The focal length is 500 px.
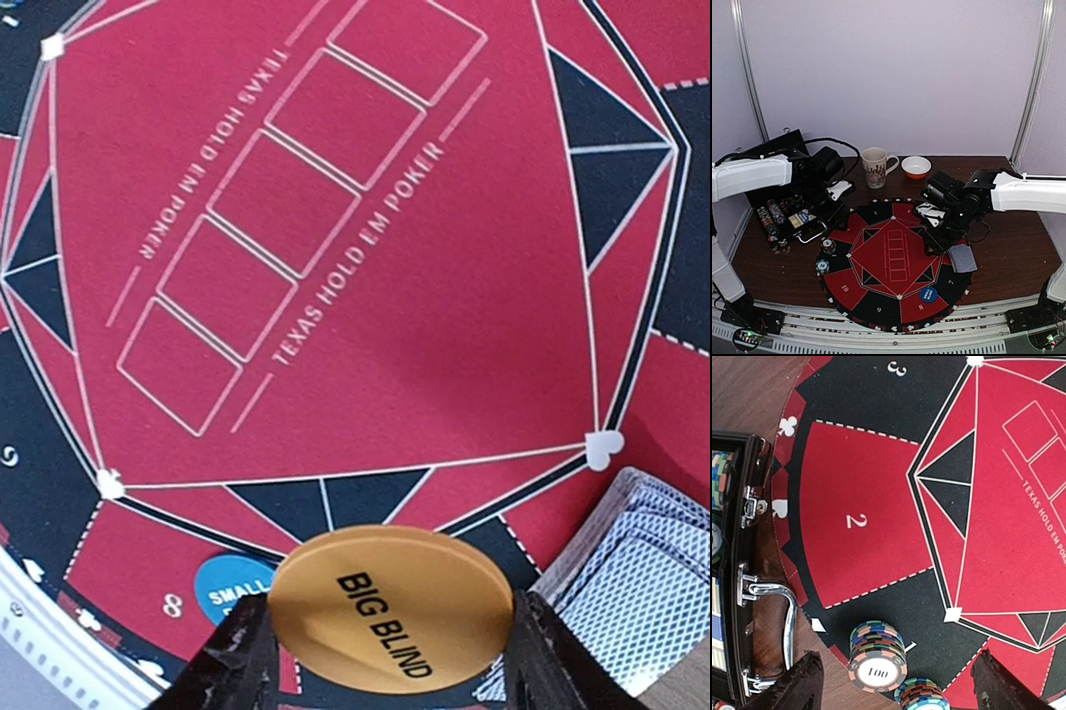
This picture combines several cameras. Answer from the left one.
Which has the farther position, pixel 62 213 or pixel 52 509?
pixel 52 509

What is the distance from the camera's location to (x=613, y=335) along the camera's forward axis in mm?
157

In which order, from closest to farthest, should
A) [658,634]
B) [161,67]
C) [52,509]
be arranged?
1. [658,634]
2. [161,67]
3. [52,509]

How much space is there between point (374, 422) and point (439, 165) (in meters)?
0.091

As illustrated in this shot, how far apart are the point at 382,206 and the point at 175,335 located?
90mm

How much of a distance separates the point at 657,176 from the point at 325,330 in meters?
0.130

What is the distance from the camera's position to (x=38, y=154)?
18.2 cm

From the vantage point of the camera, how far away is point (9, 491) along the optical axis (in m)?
0.215

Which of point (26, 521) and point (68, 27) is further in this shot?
point (26, 521)

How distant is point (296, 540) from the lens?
18.9cm

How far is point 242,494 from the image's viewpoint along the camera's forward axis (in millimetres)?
190

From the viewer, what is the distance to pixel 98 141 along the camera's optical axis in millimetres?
176

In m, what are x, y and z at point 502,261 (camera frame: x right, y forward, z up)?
(0.048, 0.159, 0.031)

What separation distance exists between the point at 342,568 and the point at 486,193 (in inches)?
4.94

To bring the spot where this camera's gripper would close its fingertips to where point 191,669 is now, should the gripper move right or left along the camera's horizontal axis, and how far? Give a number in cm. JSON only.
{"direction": "left", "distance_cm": 3.3}

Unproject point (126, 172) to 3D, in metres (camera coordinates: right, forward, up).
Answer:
(-0.091, 0.176, 0.071)

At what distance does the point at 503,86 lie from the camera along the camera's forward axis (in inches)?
5.87

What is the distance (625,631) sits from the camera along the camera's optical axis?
13.9 cm

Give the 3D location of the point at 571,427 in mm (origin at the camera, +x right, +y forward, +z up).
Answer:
(76, 164, -25)

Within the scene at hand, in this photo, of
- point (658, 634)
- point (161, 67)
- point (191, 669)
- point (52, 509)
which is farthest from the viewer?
point (52, 509)

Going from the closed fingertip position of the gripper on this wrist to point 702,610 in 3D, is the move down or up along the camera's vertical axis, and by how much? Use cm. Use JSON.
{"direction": "down", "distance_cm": 4.0}

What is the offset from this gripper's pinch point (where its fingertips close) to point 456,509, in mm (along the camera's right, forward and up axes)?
(30, 84, -3)

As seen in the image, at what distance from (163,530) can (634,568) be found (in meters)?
0.186

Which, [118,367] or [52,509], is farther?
[52,509]

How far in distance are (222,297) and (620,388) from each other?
0.478 ft

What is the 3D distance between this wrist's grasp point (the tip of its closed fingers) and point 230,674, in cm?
3.7

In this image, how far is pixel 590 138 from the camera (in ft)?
0.482
